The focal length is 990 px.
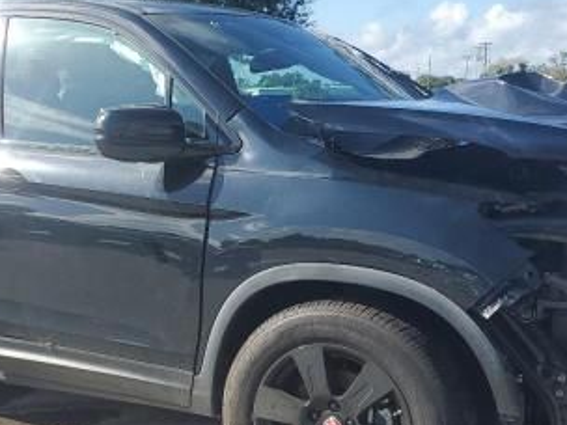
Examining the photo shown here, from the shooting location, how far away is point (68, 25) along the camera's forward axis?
4.05 meters

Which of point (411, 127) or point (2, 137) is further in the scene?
point (2, 137)

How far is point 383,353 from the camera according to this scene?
3.26 m

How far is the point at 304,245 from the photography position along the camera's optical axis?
337cm

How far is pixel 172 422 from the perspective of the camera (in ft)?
15.3

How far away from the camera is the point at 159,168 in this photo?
3.62 metres

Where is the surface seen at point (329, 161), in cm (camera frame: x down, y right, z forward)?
(-17, 15, 341)

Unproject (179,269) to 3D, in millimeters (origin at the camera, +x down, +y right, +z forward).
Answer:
(206, -375, 3575)

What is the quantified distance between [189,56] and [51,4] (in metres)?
0.75

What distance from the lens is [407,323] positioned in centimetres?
332

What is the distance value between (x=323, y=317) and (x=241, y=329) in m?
0.40

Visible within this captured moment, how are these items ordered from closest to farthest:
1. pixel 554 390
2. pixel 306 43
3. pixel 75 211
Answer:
pixel 554 390 < pixel 75 211 < pixel 306 43

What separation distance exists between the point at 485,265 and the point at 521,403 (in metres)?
0.46

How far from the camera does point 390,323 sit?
10.8 ft

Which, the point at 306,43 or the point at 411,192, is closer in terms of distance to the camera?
the point at 411,192

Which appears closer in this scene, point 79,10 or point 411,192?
point 411,192

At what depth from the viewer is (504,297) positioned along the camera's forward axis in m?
3.14

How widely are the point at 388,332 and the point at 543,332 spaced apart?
48 cm

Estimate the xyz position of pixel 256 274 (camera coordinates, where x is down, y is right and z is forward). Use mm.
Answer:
(216, -94, 3436)

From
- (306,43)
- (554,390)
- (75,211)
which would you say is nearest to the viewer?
(554,390)

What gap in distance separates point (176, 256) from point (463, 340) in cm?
104

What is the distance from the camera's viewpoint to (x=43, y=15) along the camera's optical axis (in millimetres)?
4097

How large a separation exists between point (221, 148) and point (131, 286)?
2.04 feet
